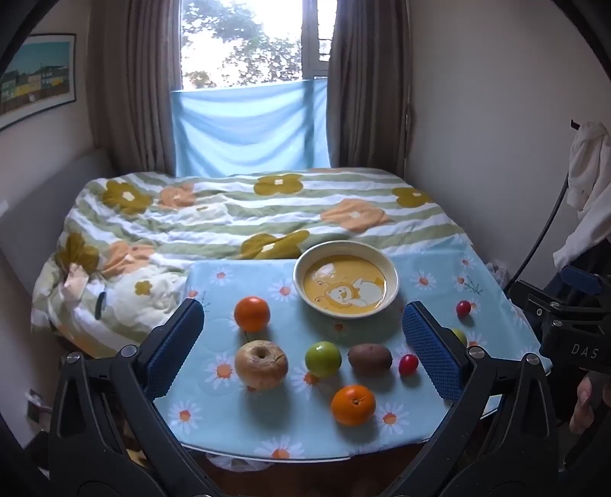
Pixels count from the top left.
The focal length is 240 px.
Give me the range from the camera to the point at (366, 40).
~107.1 centimeters
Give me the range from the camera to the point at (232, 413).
~24.4 centimeters
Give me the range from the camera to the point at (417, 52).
~103.2 centimeters
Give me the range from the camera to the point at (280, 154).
~163.0 centimeters
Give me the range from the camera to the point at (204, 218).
~101.1 centimeters
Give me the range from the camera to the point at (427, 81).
~105.6 centimeters
